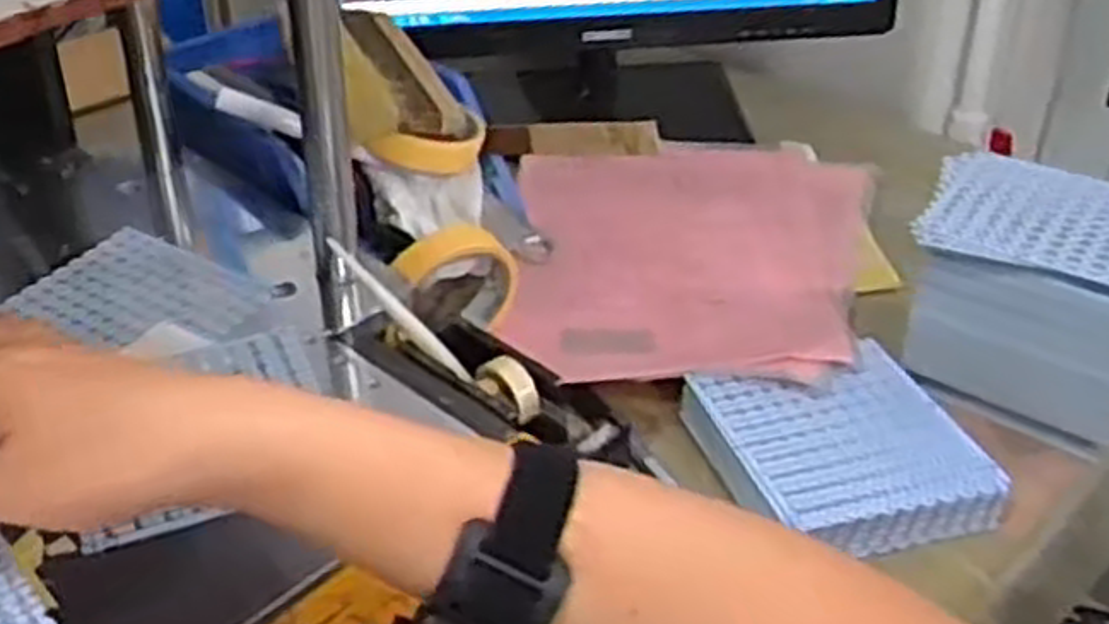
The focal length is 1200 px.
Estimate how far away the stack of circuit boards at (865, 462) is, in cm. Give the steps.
Endpoints: (705, 460), (994, 460)
Real span ≈ 15.2 cm
Apparent span = 994 - 705 = 289 px
Distance = focal length · real span / apparent span = 1200 · 15.2 / 289 = 63.1 cm
